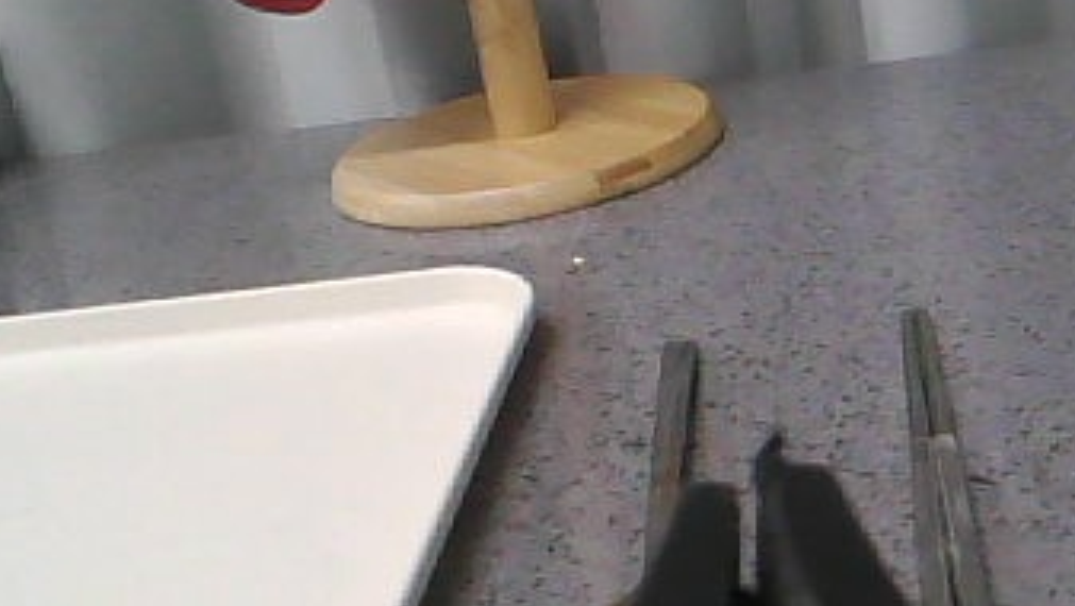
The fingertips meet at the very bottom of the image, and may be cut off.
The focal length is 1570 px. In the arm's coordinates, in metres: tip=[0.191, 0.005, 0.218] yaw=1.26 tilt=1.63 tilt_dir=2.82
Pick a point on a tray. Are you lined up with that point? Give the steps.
Tray: at (71, 575)
Where the gripper would land if it went straight down: below the picture
Gap right in the picture ~ -0.170 m
Gap up in the picture ~ 0.210 m
Picture right, in the arm's axes = (cos(yaw), sin(yaw)) = (cos(1.26), sin(1.26)) = (0.306, 0.952)
Picture up, in the arm's axes = (-sin(yaw), cos(yaw)) = (-0.952, 0.306)
Move = gap right * picture right + gap up * picture up = -0.170 * (0.306, 0.952) + 0.210 * (-0.952, 0.306) = (-0.252, -0.098) m
Goal = tip + move = (0.191, 0.005) + (-0.252, -0.098) = (-0.061, -0.093) m
Distance to move = sqrt((-0.252)**2 + (-0.098)**2) = 0.270 m
Lined up (within 0.02 m)? 0.270 >= 0.02, so no
